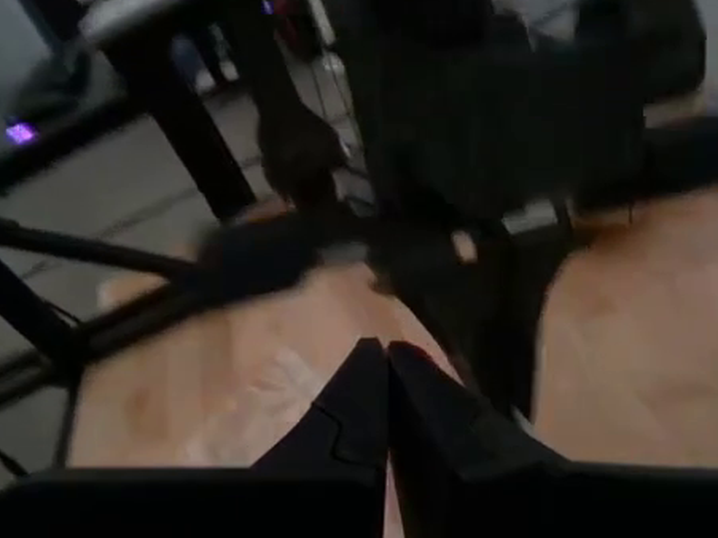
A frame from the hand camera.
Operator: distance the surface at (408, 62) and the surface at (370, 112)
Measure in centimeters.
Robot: I get 1.9 cm.
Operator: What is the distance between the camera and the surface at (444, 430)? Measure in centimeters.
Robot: The depth is 6.8 cm.
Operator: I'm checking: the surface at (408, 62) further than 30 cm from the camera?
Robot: Nope.
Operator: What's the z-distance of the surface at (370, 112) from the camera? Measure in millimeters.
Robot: 172 mm, roughly.
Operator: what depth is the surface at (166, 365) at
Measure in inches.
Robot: That's 22.8 in.
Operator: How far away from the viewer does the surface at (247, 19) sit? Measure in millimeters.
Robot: 467 mm or so.
